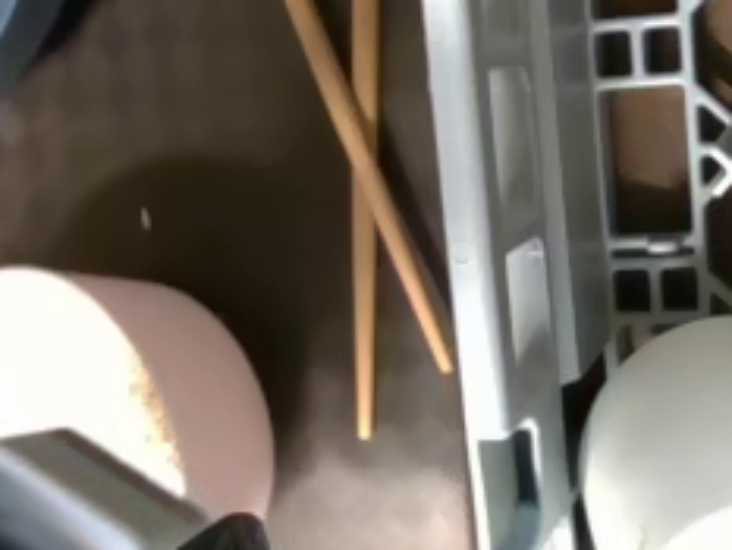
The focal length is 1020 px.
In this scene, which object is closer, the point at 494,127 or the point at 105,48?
the point at 494,127

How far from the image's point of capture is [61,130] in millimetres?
365

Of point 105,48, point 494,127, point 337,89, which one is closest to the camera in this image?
point 494,127

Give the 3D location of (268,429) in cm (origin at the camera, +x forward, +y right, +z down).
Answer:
(35.0, -2.9, 5.0)

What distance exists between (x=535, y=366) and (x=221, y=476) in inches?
4.77

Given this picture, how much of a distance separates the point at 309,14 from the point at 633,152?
0.105 metres

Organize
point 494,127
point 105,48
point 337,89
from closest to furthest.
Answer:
point 494,127 < point 337,89 < point 105,48

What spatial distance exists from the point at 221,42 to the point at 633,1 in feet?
0.432

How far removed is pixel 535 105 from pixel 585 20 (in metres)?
0.048

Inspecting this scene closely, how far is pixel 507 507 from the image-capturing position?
0.228 metres

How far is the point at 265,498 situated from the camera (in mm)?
348

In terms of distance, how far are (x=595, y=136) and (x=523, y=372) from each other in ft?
0.272

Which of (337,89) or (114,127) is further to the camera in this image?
(114,127)

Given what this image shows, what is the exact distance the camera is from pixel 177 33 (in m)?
0.340

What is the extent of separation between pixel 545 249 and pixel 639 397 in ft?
0.137

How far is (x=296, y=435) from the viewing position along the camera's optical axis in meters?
0.352

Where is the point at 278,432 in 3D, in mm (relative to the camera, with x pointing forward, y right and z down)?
(355, -26, 51)

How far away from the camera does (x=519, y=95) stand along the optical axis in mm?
227

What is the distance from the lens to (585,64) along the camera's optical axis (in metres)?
0.268

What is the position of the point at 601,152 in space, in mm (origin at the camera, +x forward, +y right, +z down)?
(277, 65, -34)

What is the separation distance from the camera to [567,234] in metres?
0.253

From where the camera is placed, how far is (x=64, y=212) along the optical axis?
1.218 feet
